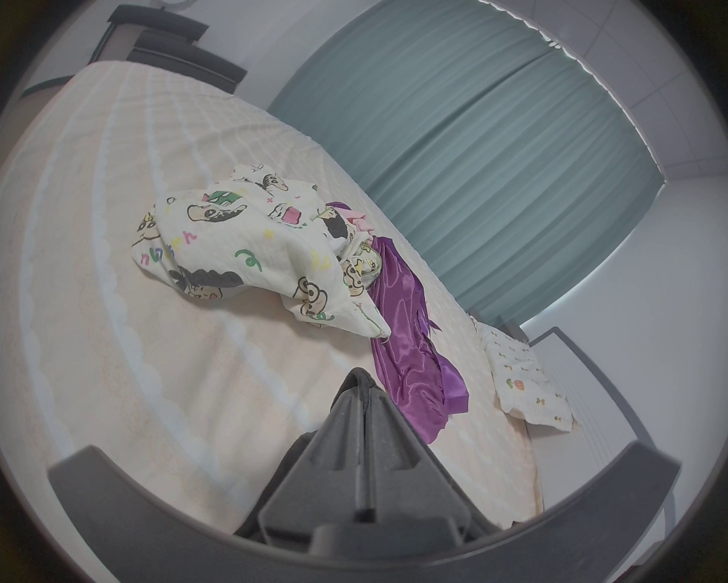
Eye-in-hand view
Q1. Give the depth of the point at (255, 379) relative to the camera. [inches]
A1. Maybe 5.4 in.

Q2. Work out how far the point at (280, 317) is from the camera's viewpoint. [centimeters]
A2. About 19.1 cm from the camera.

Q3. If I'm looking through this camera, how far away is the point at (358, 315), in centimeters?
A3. The depth is 18.5 cm.

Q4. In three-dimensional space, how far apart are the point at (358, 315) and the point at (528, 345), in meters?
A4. Close to 1.329 m.

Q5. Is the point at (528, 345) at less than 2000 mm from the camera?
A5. Yes.

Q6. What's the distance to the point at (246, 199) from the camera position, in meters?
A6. Looks like 0.169 m.

